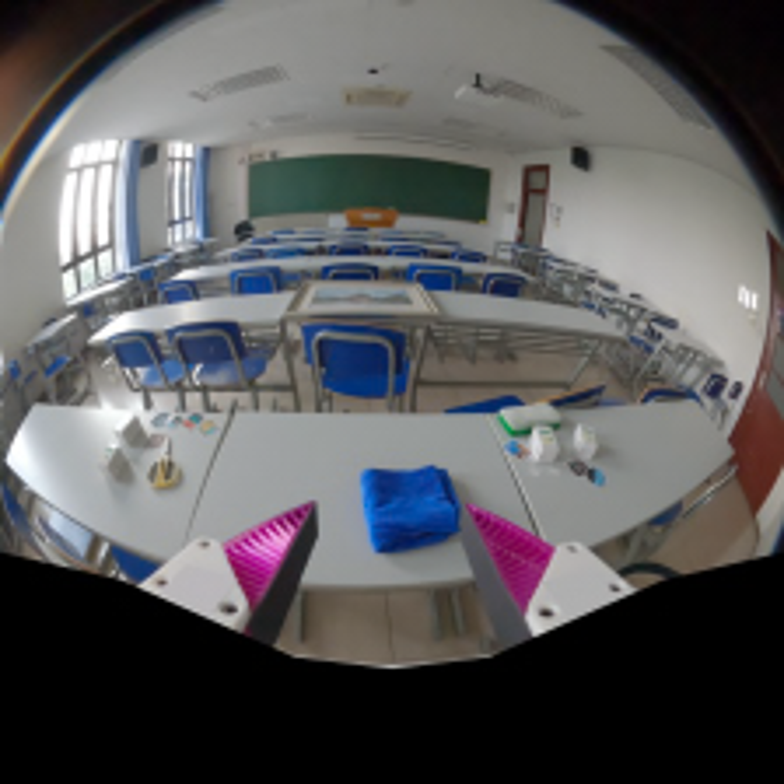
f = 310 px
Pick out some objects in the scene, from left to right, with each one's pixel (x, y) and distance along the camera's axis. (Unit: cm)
- blue chair: [141, 341], 101.3 cm
- blue chair: [176, 292], 170.8 cm
- blue chair: [215, 355], 115.5 cm
- blue chair: [267, 278], 188.0 cm
- green chalkboard: [330, 183], 554.2 cm
- blue chair: [355, 271], 182.2 cm
- blue chair: [358, 362], 113.7 cm
- framed picture: [386, 299], 134.9 cm
- blue folded towel: [414, 509], 45.1 cm
- blue chair: [425, 274], 199.8 cm
- blue chair: [495, 404], 132.9 cm
- blue chair: [589, 397], 83.4 cm

